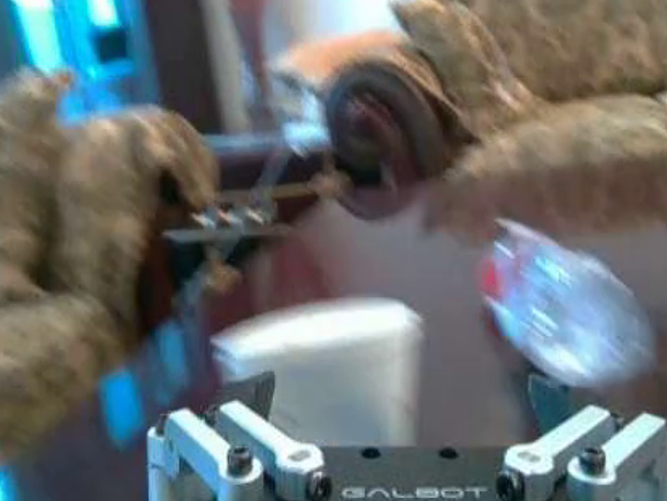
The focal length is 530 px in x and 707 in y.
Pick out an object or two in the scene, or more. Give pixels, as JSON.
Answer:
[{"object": "linkages", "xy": [236, 454]}]

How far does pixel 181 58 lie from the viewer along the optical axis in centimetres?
237.4

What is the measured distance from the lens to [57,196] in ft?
3.41

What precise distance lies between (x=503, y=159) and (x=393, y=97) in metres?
0.29

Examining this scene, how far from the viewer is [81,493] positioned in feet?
1.09

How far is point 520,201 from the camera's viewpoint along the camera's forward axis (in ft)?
2.15

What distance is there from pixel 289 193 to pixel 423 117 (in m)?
0.46

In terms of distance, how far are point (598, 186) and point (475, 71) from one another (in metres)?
0.75

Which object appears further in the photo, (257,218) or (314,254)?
(257,218)

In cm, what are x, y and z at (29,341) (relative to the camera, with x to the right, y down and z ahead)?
(-46.1, 10.2, 83.0)

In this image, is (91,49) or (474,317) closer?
(474,317)

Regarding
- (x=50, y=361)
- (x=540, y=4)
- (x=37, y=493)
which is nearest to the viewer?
(x=37, y=493)

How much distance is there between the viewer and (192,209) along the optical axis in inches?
44.28

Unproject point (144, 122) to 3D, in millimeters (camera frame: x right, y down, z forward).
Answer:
(-371, -192, 1047)

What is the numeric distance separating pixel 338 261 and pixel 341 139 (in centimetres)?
77.2

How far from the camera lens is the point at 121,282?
976 millimetres

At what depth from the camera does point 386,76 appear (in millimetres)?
1259

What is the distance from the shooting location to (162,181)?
1.02 meters
